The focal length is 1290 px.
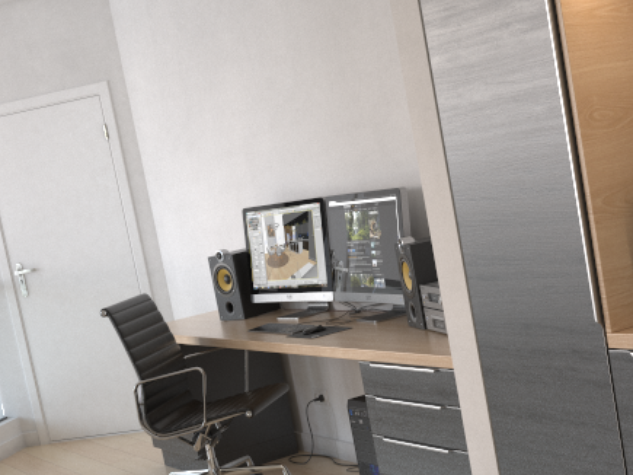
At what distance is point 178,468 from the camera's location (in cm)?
670

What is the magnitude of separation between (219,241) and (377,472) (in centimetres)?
249

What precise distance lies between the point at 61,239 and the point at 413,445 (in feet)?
13.3

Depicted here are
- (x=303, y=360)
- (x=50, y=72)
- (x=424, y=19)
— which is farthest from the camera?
(x=50, y=72)

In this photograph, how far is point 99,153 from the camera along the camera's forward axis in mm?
7838

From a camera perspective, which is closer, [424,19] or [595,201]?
[595,201]

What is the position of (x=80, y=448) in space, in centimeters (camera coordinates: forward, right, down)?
(781, -144, 128)

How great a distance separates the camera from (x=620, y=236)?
3.50m

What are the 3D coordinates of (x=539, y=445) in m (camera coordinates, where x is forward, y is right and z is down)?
(3.85, 0.67, 0.62)

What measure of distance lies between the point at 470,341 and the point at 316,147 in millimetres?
2046

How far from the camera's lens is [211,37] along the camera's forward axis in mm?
6619

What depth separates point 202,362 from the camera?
6329mm

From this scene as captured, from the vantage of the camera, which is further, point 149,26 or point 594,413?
point 149,26

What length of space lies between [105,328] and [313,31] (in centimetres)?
296

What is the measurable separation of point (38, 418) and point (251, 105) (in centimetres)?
290

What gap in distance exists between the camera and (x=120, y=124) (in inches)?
306

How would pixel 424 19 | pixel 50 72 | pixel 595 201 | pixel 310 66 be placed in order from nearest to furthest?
1. pixel 595 201
2. pixel 424 19
3. pixel 310 66
4. pixel 50 72

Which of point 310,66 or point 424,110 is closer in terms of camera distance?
point 424,110

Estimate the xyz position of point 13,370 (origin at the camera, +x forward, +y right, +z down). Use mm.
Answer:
(8163, -1927, 847)

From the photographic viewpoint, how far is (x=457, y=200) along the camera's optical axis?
3.98m

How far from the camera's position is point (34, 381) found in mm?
8123

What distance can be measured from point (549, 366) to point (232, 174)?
3.27 m

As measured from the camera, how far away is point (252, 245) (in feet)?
20.6
